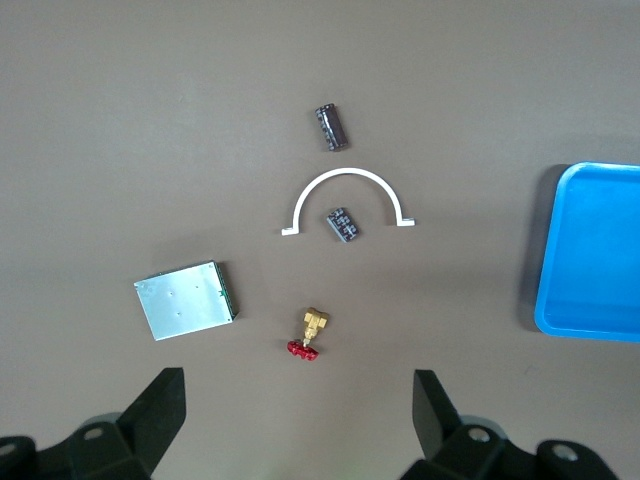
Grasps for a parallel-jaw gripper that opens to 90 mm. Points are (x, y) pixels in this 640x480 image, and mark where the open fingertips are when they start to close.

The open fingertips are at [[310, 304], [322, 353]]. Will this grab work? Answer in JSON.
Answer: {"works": true}

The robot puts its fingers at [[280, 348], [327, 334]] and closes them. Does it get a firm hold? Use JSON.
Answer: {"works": true}

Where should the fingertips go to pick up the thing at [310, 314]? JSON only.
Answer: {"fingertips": [[298, 327], [321, 335]]}

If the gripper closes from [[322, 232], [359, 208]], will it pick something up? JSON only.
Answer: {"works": true}

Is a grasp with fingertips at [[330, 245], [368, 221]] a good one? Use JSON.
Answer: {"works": true}

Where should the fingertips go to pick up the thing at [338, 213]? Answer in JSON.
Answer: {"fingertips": [[329, 233], [356, 214]]}

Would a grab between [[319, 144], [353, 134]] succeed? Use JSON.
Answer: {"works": true}

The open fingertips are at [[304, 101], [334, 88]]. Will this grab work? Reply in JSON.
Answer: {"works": false, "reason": "misses"}

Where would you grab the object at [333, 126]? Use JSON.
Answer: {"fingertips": [[317, 134], [347, 122]]}

